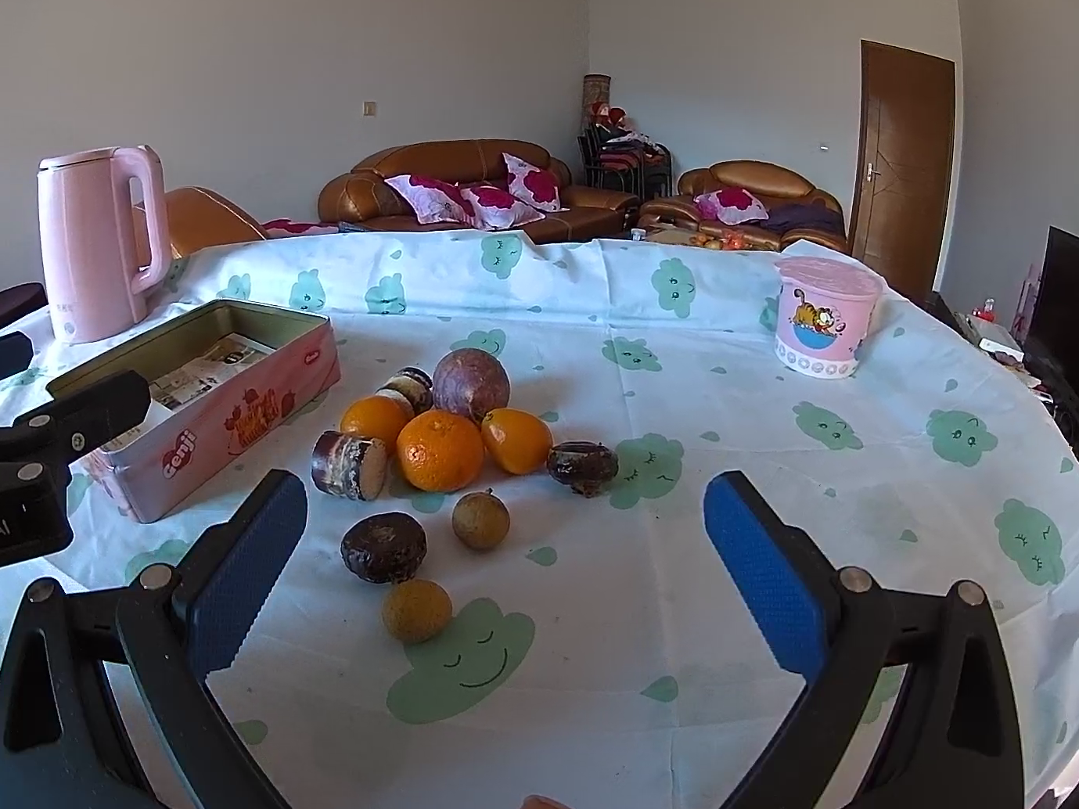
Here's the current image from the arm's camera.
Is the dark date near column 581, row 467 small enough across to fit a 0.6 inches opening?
no
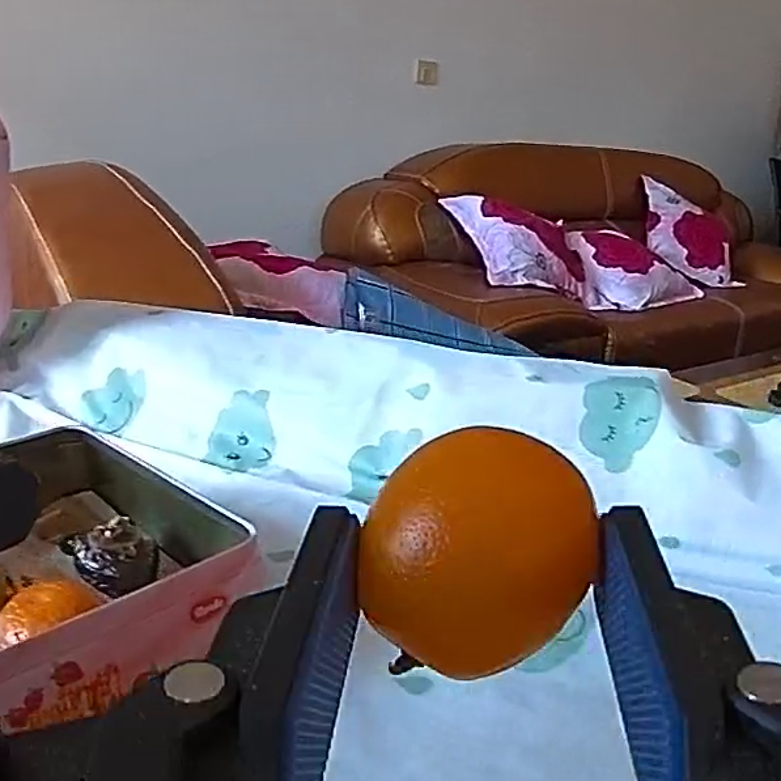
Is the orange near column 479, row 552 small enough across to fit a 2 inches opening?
yes
